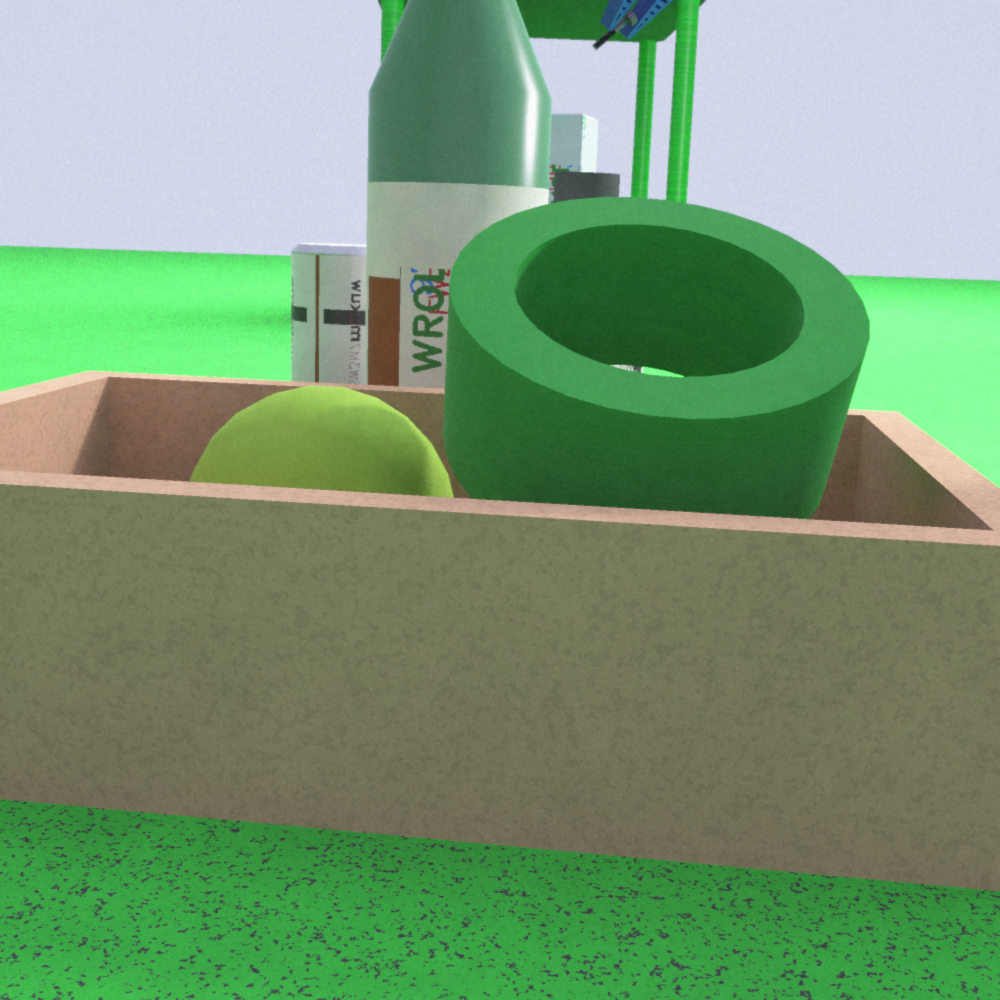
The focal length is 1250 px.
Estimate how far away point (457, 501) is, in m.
0.273
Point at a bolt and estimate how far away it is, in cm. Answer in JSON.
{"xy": [619, 26], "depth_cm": 70.5}
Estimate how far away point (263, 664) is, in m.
0.275
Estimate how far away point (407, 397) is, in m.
0.449
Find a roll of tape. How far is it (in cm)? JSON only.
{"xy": [654, 316], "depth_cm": 37.4}
